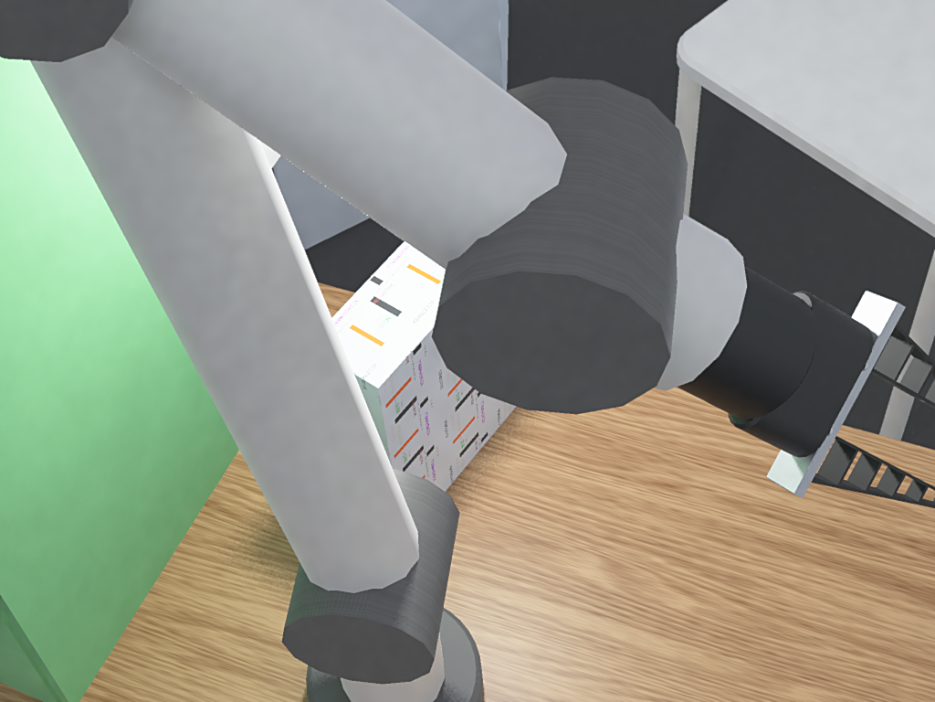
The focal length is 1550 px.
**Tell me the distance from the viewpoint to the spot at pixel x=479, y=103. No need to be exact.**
59 cm

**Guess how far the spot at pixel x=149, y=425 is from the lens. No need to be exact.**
109 cm

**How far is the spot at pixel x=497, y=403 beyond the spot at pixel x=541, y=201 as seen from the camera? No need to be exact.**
62 cm

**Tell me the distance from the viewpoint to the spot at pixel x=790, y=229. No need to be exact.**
227 cm

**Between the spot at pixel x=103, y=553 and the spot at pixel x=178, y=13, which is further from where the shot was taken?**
The spot at pixel x=103, y=553

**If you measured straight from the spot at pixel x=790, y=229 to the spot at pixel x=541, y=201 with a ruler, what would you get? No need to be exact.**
173 cm

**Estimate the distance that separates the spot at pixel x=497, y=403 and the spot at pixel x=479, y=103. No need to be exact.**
64 cm

